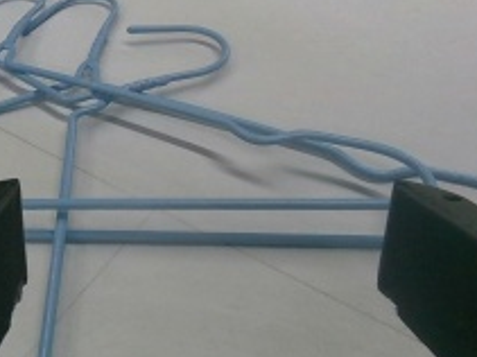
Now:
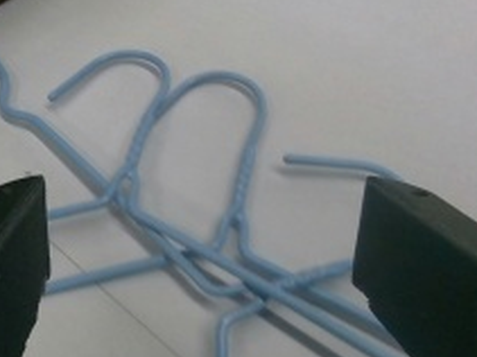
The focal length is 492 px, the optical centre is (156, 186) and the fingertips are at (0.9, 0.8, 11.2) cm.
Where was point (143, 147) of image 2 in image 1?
[22, 39]
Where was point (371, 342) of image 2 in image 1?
[192, 124]
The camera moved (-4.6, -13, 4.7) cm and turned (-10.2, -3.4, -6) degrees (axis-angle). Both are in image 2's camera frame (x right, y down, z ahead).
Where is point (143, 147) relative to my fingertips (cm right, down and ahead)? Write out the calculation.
Same point in image 1: (22, 39)
Lens distortion: small
Corrected for the turn = (22, 39) rotated by (10.2, 3.4, 6) degrees = (66, -73)
Disparity in y = -73 - 147 = -220 px
Pixels from centre = -73 - 186 = -259 px
Depth = (focal length * move down - pixels from centre * move ahead) / disparity = (492 * (-13) - (-259) * 4.7) / (-220) = (-6396 - (-1217.3)) / (-220) = -5178.7 / (-220) = 23.5 cm
Right of the camera = (x - centre x) * depth / focal length = (143 - 156) * 23.5 / 492 = -0.6 cm
Down from the camera = (y - centre y) * depth / focal length = (147 - 186) * 23.5 / 492 = -1.9 cm
From the fingertips = (right, down, depth) - fingertips = (-0.6, -1.9, 23.5) - (0.9, 0.8, 11.2) = (-1.5, -2.7, 12.3) cm
Would the fingertips close on that exact spot? no
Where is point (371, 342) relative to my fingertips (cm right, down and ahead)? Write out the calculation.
Same point in image 1: (192, 124)
Lens distortion: small
Corrected for the turn = (192, 124) rotated by (10.2, 3.4, 6) degrees = (235, 37)
Disparity in y = 37 - 342 = -305 px
Pixels from centre = 37 - 186 = -149 px
Depth = (focal length * move down - pixels from centre * move ahead) / disparity = (492 * (-13) - (-149) * 4.7) / (-305) = (-6396 - (-700.3)) / (-305) = -5695.7 / (-305) = 18.7 cm
Right of the camera = (x - centre x) * depth / focal length = (371 - 156) * 18.7 / 492 = 8.2 cm
Down from the camera = (y - centre y) * depth / focal length = (342 - 186) * 18.7 / 492 = 5.9 cm
From the fingertips = (right, down, depth) - fingertips = (8.2, 5.9, 18.7) - (0.9, 0.8, 11.2) = (7.3, 5.1, 7.5) cm
Would the fingertips close on that exact spot? no
